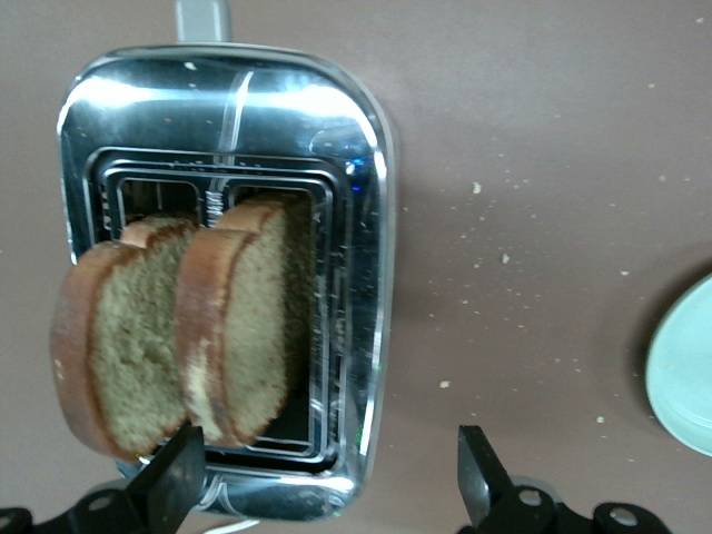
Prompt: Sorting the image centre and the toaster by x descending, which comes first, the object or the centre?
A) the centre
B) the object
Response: A) the centre

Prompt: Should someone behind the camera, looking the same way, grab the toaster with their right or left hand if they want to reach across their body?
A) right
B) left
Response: A) right

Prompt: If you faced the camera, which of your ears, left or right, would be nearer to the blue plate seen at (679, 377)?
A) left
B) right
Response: A) left

